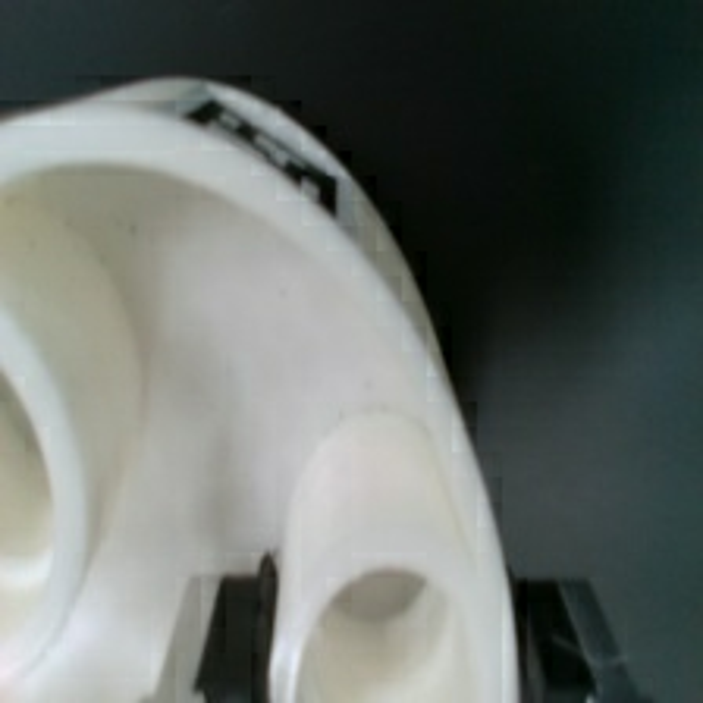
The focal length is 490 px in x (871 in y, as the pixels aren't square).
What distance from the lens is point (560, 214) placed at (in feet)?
0.34

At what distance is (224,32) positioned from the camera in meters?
0.09

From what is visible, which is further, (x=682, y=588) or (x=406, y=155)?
(x=682, y=588)

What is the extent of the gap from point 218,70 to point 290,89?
0.01 m

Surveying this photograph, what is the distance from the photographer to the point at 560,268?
105 mm

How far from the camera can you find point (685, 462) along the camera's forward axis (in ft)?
0.38

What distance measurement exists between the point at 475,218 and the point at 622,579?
0.207 feet

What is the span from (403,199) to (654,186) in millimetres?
52

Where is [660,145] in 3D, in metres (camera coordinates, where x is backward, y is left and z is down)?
(-0.101, -0.062, -0.023)

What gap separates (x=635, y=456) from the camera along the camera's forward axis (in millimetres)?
114

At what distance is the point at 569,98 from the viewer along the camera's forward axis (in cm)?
9.9

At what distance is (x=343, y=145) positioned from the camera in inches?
3.88

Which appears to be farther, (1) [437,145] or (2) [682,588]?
(2) [682,588]

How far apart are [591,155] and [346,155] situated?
0.163 feet

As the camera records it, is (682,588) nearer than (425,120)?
No

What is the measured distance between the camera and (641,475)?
0.376 ft

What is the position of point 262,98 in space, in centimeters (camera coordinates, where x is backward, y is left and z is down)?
(-9.6, 1.8, -2.7)

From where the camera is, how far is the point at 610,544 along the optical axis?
0.12m

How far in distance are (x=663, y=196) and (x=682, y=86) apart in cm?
1.2

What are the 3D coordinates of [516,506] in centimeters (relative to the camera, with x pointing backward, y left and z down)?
(-11.5, -3.7, 2.1)

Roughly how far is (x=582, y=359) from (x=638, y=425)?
1.7 cm
